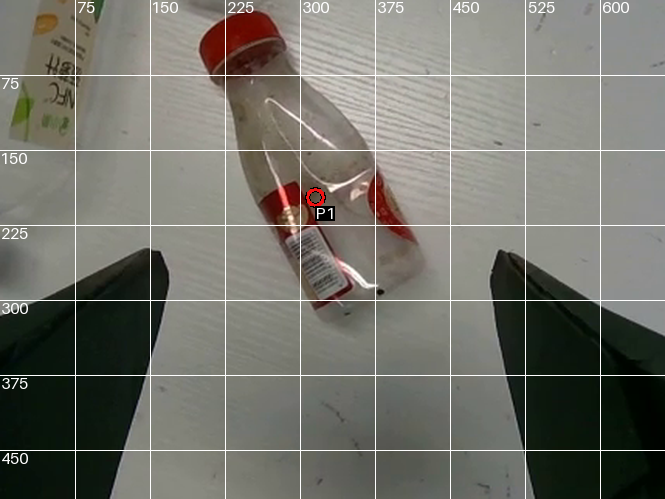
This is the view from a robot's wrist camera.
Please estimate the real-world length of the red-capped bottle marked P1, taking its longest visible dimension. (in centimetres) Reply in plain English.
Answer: It's about 14.6 cm long.
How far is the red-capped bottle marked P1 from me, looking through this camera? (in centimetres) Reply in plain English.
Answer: About 26.8 cm from the camera.
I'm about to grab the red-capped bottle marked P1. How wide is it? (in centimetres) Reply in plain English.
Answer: About 5.6 cm, judging by the image.
